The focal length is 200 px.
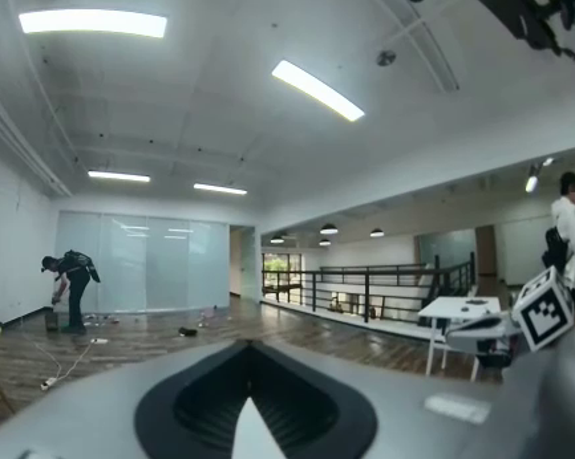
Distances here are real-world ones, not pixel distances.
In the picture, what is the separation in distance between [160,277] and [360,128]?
473.7 cm

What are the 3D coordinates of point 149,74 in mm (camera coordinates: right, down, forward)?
(-1584, -2004, 1815)

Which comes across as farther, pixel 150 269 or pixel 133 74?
pixel 150 269

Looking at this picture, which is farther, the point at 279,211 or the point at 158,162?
the point at 279,211

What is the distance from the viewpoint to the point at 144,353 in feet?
5.357

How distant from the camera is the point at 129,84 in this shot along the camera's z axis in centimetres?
181.3

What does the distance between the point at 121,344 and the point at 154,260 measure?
2125 millimetres

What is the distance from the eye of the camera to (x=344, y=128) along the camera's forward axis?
3452 mm

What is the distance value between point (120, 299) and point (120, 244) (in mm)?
1120

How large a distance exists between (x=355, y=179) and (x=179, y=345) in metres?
3.607

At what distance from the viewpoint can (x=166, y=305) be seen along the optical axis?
3503 mm

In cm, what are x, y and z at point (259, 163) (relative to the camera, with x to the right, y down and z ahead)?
(-59.4, -149.4, 445.4)

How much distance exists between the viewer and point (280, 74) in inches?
59.09

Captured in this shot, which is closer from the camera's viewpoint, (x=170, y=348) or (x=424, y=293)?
(x=170, y=348)

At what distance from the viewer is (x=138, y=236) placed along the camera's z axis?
11.177 ft

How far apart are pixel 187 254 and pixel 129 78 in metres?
3.412

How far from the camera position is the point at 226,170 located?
4.071 metres

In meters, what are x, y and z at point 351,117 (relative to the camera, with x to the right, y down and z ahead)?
(0.723, -1.214, 2.099)

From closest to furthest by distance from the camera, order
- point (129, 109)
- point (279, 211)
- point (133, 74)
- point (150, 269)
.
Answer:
point (133, 74), point (129, 109), point (150, 269), point (279, 211)

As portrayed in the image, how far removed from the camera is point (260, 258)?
514.1 centimetres

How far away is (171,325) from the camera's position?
8.831ft

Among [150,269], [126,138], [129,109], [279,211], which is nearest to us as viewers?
[129,109]

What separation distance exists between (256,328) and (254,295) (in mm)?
2031
